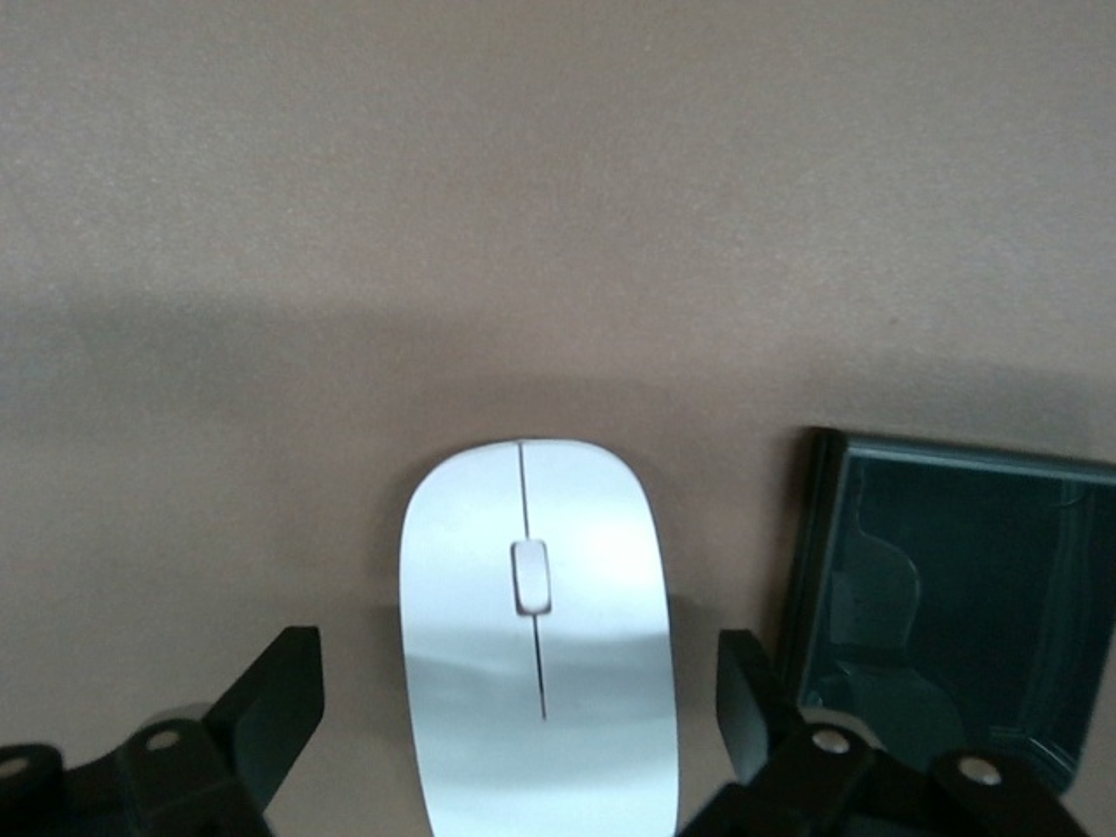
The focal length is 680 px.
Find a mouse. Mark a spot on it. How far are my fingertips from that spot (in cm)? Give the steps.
Where the fingertips would meet: at (521, 681), depth ≈ 16.4 cm
Mouse: at (536, 619), depth ≈ 14.5 cm
Forward = object depth - fingertip depth = 14.5 - 16.4 = -1.9 cm
Right of the fingertips ≈ 0.4 cm
Down from the fingertips ≈ -2.1 cm
Distance = √(forward² + right² + down²) = √((-1.9)² + 0.4² + (-2.1)²) = 2.9 cm
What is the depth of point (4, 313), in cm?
14.6
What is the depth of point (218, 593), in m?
0.157
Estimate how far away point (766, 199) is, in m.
0.149
